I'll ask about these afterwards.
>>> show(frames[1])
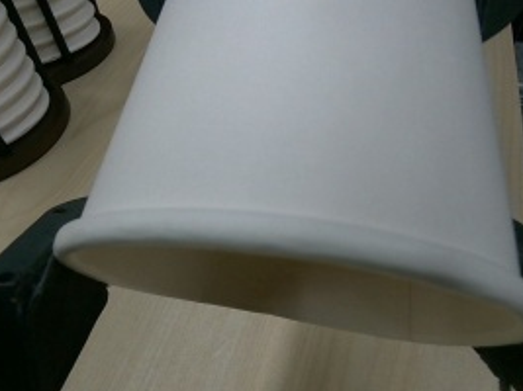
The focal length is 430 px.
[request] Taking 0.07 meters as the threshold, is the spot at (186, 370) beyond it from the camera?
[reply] yes
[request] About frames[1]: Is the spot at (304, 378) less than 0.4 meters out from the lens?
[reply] yes
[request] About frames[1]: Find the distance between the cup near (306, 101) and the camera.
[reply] roughly 0.054 meters
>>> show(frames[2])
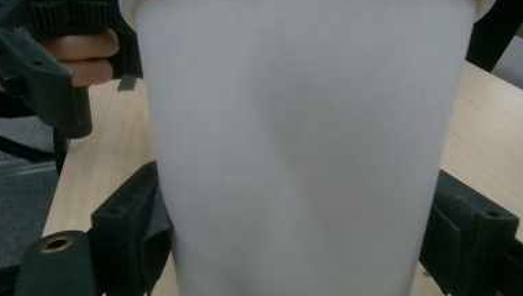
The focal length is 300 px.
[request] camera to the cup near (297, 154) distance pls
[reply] roughly 0.052 meters
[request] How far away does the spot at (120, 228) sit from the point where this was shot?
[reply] roughly 0.061 meters
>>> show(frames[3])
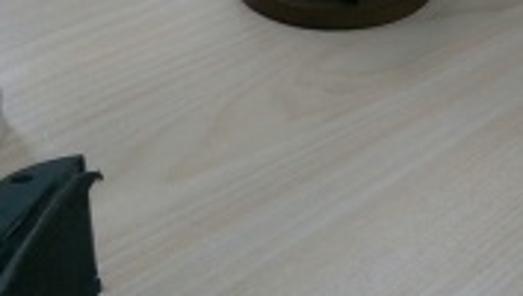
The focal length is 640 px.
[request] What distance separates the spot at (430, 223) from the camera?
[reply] roughly 0.211 meters
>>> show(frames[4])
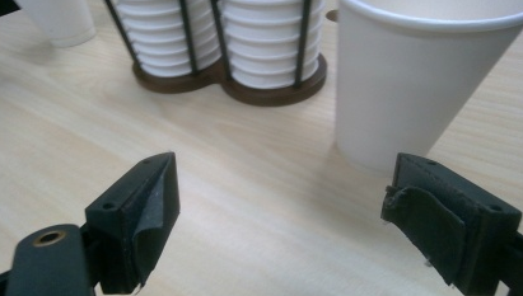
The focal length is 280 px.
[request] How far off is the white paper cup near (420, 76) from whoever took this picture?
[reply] roughly 0.125 meters
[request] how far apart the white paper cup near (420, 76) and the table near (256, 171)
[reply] roughly 0.117 meters
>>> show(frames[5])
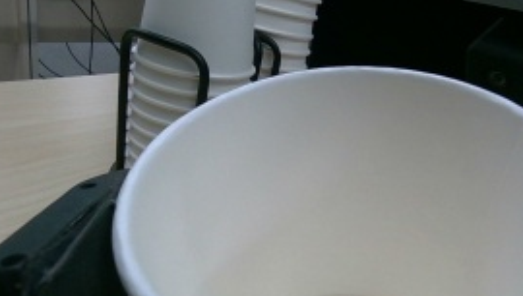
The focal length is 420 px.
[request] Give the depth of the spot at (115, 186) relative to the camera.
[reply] roughly 0.083 meters
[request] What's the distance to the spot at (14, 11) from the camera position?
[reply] roughly 1.622 meters
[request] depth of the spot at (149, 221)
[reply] roughly 0.079 meters
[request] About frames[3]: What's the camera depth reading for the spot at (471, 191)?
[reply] roughly 0.221 meters
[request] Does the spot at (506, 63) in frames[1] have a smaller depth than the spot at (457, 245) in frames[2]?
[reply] no
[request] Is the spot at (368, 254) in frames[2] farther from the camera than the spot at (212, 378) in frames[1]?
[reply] no
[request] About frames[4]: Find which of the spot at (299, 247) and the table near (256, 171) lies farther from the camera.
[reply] the table near (256, 171)
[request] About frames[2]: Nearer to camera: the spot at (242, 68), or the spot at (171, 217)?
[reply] the spot at (242, 68)
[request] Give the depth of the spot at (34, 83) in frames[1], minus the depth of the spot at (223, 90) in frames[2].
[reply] 0.206 meters
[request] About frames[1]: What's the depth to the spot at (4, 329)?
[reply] roughly 0.063 meters
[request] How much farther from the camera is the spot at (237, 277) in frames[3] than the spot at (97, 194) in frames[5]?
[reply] 0.118 meters
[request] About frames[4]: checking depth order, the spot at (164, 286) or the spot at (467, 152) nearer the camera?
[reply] the spot at (164, 286)
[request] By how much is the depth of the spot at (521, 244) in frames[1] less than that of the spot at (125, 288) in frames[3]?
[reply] 0.118 meters
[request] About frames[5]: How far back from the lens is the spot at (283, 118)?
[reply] roughly 0.101 meters
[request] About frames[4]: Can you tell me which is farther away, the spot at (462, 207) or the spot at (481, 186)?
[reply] the spot at (481, 186)
